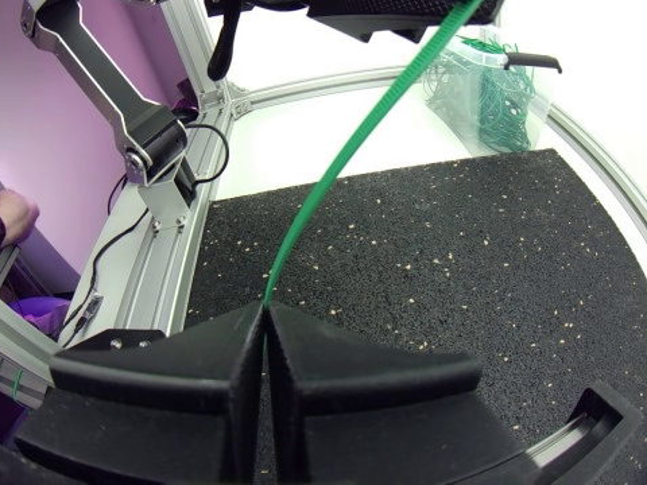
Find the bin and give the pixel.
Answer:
[491, 93]

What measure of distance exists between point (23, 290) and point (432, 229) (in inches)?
77.78

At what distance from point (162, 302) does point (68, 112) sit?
1639 millimetres

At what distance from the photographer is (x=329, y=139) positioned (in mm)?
519

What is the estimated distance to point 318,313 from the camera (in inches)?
11.46

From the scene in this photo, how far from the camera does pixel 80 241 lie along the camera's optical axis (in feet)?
3.982

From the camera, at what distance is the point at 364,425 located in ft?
0.128

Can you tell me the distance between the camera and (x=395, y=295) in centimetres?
29.3

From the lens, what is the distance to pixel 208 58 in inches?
21.70

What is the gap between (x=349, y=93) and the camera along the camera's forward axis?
0.648 m

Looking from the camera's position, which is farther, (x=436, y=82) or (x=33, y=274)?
(x=33, y=274)

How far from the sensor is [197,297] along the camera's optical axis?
0.319 meters

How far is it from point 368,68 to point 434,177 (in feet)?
1.385

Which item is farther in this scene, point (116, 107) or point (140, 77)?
point (140, 77)

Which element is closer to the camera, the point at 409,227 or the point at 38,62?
the point at 409,227

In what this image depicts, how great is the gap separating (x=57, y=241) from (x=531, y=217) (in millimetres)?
1683

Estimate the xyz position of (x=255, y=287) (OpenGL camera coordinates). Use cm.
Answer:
(-7.2, -4.9, -32.0)

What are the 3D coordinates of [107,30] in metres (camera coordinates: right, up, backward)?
(-1.589, 1.661, -1.489)
